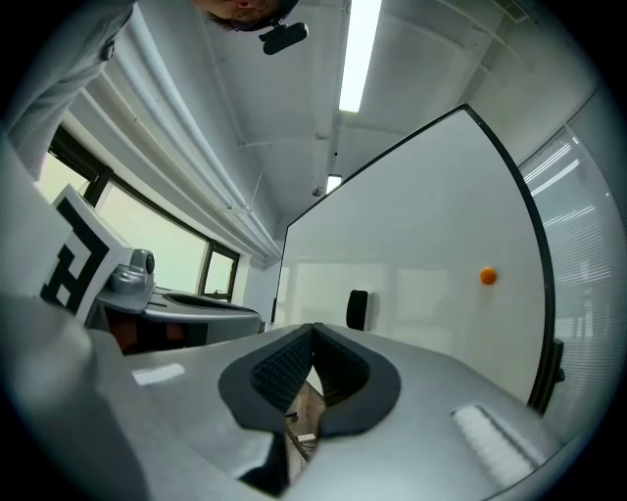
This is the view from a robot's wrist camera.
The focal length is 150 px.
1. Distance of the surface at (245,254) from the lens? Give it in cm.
around 301.2 centimetres
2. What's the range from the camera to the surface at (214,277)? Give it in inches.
around 91.8 inches
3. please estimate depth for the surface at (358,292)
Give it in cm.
around 40.2 centimetres
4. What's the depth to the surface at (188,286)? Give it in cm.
around 177.8 centimetres
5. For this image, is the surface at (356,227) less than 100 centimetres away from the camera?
yes
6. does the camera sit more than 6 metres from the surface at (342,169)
no
